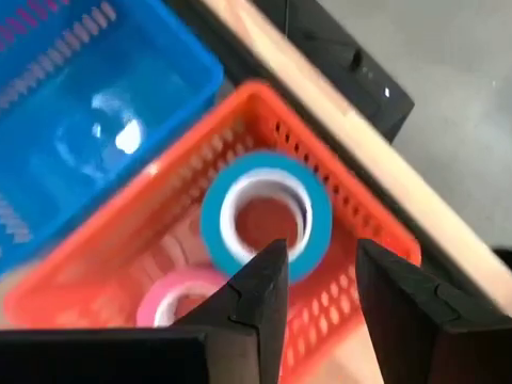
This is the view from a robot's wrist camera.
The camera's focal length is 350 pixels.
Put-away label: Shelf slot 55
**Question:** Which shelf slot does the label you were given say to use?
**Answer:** The label says to use shelf slot 55.

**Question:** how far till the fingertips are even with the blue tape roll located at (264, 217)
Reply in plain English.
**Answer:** Approx. 8.8 centimeters.

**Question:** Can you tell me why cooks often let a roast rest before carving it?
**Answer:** Resting helps the meat hold on to more of its juices when it is cut.

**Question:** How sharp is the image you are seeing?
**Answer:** Somewhat blurry and soft

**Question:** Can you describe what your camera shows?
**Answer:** My dark gripper fingers are over an orange-red plastic basket holding a teal roll and a pink roll of what looks like tape, with a blue plastic basket beside it.

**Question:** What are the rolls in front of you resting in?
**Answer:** They are resting in an orange-red plastic basket with holes in its sides.

